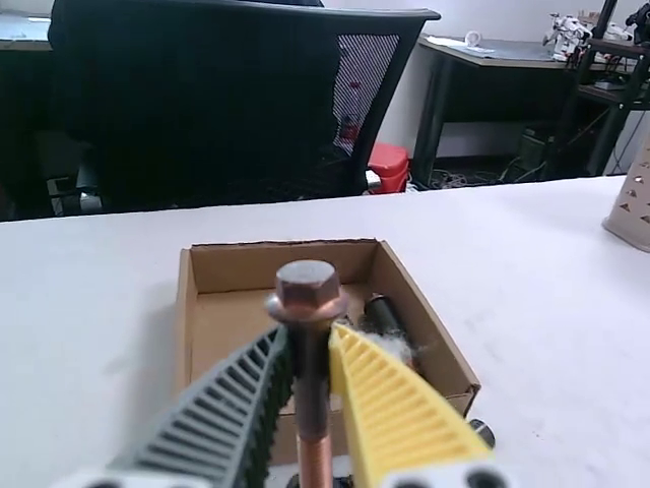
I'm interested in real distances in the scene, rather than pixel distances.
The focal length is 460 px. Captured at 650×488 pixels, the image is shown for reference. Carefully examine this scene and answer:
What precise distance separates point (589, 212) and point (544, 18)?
1.745 m

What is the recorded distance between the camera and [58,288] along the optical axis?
0.370 metres

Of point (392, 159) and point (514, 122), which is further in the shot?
point (514, 122)

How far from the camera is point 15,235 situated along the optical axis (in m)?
0.442

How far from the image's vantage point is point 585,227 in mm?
514

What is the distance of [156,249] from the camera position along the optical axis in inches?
16.93

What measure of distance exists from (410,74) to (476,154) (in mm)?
551

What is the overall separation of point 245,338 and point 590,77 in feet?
5.776

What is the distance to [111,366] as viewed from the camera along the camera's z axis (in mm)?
297

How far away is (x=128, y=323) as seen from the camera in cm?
33.5

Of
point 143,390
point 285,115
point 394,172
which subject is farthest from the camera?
point 394,172

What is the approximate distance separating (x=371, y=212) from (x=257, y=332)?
0.246m

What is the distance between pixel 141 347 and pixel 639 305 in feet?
1.292

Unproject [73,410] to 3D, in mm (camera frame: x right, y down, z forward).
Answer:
(-145, 94, 266)

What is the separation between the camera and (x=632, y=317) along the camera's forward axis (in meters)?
0.368

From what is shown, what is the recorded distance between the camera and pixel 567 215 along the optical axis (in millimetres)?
540

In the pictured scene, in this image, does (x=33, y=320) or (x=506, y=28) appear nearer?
(x=33, y=320)

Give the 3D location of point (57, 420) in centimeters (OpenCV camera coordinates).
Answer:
(-15.1, 9.8, 26.0)

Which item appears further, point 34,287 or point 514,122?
point 514,122

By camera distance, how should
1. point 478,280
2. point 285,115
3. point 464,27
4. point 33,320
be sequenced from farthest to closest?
point 464,27 > point 285,115 > point 478,280 > point 33,320

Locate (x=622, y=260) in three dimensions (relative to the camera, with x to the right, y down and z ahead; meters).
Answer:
(0.291, 0.013, 0.450)

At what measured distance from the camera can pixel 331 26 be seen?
2.078 feet
